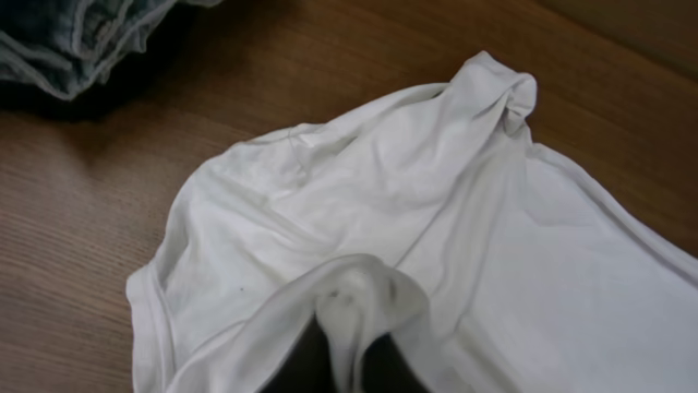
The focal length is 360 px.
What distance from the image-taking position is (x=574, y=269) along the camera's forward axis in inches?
10.79

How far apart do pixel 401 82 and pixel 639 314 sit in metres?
0.263

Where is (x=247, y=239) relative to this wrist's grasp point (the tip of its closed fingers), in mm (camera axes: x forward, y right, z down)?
(129, -64, -7)

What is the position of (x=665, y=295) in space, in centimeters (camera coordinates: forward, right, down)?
(28.6, 25.8, 8.0)

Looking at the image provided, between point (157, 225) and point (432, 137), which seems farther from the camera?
point (432, 137)

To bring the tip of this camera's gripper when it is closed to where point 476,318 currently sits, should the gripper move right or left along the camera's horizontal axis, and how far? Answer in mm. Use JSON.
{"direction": "right", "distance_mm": 89}

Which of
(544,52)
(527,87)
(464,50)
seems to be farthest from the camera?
(544,52)

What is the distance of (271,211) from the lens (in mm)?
229

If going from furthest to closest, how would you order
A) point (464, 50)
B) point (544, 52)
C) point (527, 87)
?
point (544, 52)
point (464, 50)
point (527, 87)

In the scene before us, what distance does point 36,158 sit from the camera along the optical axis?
0.213 meters

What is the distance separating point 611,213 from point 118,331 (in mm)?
371

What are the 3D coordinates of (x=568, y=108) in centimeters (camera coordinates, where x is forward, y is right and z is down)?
(31.6, 19.7, -8.0)

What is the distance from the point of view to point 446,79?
296 mm

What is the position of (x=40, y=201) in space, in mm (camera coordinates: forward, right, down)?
(208, -183, 2)

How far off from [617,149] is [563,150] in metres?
0.060

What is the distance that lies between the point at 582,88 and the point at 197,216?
34.9 centimetres

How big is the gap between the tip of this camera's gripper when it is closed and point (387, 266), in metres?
0.147

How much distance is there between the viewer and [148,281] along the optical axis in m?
0.208

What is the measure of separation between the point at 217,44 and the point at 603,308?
1.164 feet

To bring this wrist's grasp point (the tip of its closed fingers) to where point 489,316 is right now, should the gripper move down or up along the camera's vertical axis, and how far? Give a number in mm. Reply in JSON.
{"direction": "down", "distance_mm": 50}

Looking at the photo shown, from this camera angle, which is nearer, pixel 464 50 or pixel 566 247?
pixel 566 247

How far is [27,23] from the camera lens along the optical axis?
0.165 m

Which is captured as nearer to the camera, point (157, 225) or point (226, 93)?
point (157, 225)

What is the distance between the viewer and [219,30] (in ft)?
0.864

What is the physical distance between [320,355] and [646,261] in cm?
33.8

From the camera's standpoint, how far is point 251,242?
0.734 ft

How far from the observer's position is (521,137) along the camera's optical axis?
0.297 metres
